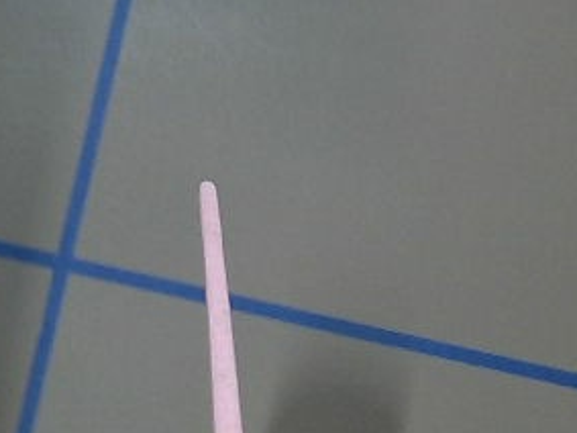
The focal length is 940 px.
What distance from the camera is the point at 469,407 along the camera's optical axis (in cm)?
60.6

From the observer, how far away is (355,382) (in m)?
0.597

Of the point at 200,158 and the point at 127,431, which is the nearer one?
the point at 127,431

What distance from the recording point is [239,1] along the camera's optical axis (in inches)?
24.61

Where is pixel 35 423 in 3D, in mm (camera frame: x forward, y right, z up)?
(558, -155, -127)

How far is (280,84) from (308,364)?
0.180 metres

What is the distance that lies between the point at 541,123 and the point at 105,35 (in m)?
0.288

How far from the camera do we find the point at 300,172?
61.4 centimetres

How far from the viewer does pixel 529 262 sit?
2.066 ft

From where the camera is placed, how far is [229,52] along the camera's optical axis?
61.8cm

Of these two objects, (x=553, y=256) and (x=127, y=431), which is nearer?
(x=127, y=431)

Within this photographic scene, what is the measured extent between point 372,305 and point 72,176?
206 millimetres

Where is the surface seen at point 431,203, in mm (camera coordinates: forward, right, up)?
(625, 90, 8)

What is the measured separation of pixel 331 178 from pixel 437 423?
0.169 m

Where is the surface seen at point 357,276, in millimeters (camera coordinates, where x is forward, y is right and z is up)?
(609, 44, -39)

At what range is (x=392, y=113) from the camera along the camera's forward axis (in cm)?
63.1

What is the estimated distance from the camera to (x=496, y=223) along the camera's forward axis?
0.630 meters

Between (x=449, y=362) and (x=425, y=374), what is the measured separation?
0.018 metres

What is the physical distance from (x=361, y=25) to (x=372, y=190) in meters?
0.108

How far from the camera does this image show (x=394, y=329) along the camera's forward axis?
607 mm
